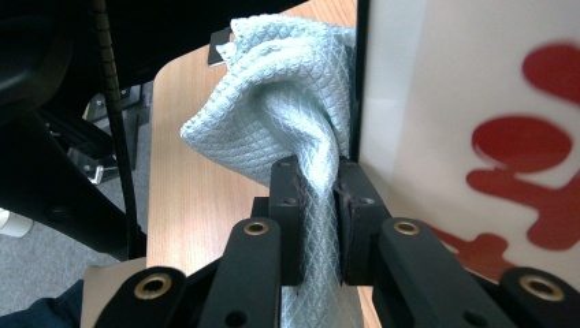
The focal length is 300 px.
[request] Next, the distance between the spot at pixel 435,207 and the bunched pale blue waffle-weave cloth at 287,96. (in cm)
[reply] 8.0
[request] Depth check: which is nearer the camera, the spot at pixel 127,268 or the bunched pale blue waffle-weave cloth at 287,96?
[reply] bunched pale blue waffle-weave cloth at 287,96
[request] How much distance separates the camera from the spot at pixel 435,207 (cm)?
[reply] 12.4
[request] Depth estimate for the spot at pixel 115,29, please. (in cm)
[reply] 97.0
